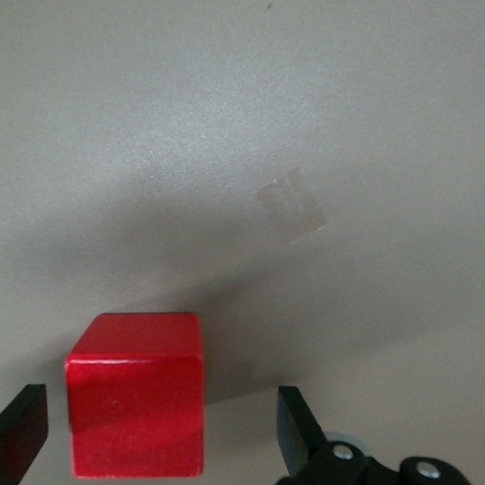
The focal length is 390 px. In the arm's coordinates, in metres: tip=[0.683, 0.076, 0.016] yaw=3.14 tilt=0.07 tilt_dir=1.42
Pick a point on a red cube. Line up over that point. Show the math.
Red cube: at (134, 396)
Where the gripper would land: (163, 394)
Error right in the picture ≈ -0.008 m
Error up in the picture ≈ 0.012 m
Picture right, in the arm's axes = (cos(yaw), sin(yaw)) = (cos(3.14), sin(3.14)) = (-1.000, 0.002)
Picture up, in the arm's axes = (-sin(yaw), cos(yaw)) = (-0.002, -1.000)
Move = error right · picture right + error up · picture up = -0.008 · (-1.000, 0.002) + 0.012 · (-0.002, -1.000) = (0.008, -0.012) m
New position = tip + move = (0.683, 0.076) + (0.008, -0.012) = (0.691, 0.064) m
Length of the move = √(0.008² + (-0.012)²) = 0.014 m
Lined up to begin with (within 0.02 m)? 0.014 < 0.02, so yes
